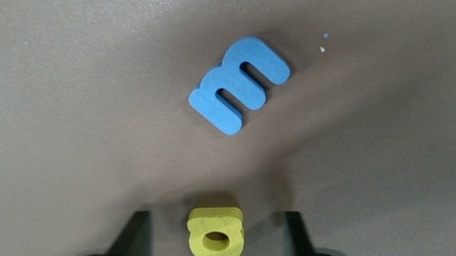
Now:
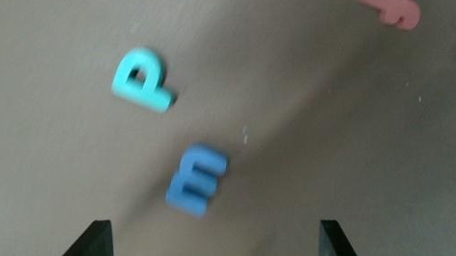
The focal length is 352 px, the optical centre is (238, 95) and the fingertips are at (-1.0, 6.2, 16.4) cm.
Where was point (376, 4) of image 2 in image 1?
out of view
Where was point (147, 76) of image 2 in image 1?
out of view
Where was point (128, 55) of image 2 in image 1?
out of view
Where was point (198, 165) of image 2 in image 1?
[247, 66]
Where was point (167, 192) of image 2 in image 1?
[195, 89]
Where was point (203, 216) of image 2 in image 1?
[228, 138]
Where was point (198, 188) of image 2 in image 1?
[236, 98]
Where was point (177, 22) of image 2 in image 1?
out of view
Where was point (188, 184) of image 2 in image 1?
[225, 89]
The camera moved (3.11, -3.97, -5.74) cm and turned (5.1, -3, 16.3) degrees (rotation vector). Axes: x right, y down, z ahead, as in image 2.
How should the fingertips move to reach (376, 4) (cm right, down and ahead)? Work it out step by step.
Match in image 1: out of view, so can't triangulate
Estimated depth: about 17.3 cm
Right of the camera = (x - centre x) * depth / focal length = (376 - 238) * 17.3 / 352 = 6.8 cm
Down from the camera = (y - centre y) * depth / focal length = (4 - 95) * 17.3 / 352 = -4.5 cm
Offset = (right, down, depth) - fingertips = (6.8, -4.5, 17.3) - (-1.0, 6.2, 16.4) = (7.8, -10.7, 0.9) cm
Between the fingers? no
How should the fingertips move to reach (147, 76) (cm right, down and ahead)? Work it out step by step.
Match in image 1: out of view, so can't triangulate
Estimated depth: about 17.9 cm
Right of the camera = (x - centre x) * depth / focal length = (147 - 238) * 17.9 / 352 = -4.6 cm
Down from the camera = (y - centre y) * depth / focal length = (76 - 95) * 17.9 / 352 = -1.0 cm
Offset = (right, down, depth) - fingertips = (-4.6, -1.0, 17.9) - (-1.0, 6.2, 16.4) = (-3.6, -7.2, 1.5) cm
Between the fingers? no
